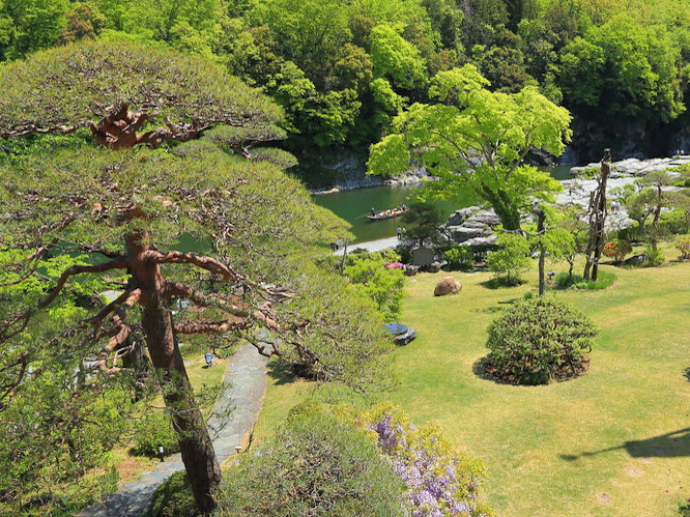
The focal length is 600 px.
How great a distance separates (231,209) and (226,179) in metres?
0.31

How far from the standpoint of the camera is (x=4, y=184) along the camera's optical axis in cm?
601

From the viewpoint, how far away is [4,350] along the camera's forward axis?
23.0 ft

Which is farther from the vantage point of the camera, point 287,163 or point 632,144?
point 632,144

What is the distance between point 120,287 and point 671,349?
400 inches

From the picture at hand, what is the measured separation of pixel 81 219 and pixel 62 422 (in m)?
2.20

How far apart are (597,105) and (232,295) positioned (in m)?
58.2

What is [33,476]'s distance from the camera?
6.89 meters

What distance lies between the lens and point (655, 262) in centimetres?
1866

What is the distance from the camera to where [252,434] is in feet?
35.7

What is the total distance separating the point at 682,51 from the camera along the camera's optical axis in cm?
5901

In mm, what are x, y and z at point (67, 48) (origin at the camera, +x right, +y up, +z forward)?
(-2884, 2270, 6870)

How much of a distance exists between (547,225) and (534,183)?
76.6 inches

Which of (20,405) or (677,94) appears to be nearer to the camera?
(20,405)

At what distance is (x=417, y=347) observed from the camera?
13996mm

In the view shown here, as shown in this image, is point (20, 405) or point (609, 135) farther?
point (609, 135)

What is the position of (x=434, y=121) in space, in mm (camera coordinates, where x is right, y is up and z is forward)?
(3437, 5181, 22052)

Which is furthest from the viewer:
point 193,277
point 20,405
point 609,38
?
point 609,38

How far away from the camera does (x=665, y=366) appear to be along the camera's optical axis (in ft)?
35.7

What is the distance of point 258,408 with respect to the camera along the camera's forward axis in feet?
41.0

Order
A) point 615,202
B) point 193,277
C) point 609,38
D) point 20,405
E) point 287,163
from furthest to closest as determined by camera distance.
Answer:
point 609,38
point 615,202
point 287,163
point 193,277
point 20,405

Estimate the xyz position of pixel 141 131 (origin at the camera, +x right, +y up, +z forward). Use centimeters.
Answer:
(-233, 153, 749)

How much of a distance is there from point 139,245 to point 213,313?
222cm
